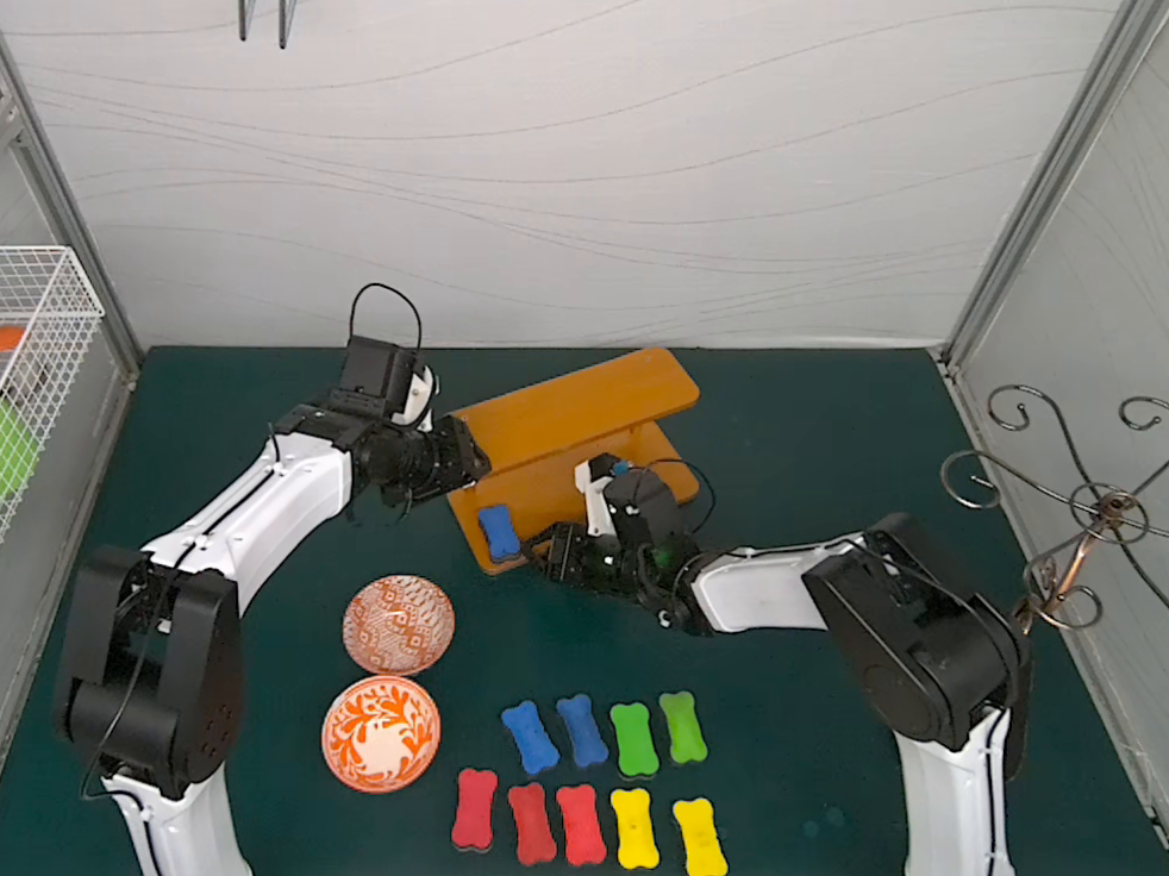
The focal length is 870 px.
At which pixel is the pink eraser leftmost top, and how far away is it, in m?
(474, 826), 0.822 m
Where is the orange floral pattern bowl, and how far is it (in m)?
(381, 734), 0.880 m
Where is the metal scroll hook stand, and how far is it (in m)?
(974, 479), 0.690 m
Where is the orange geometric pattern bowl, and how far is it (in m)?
(395, 624), 0.959 m
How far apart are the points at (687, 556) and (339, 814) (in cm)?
40.8
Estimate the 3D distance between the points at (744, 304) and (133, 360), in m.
0.87
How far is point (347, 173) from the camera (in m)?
1.06
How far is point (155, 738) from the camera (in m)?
0.50
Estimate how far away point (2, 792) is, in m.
0.86
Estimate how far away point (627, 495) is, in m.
0.82
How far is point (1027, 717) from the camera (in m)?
0.89
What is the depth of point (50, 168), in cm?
100.9
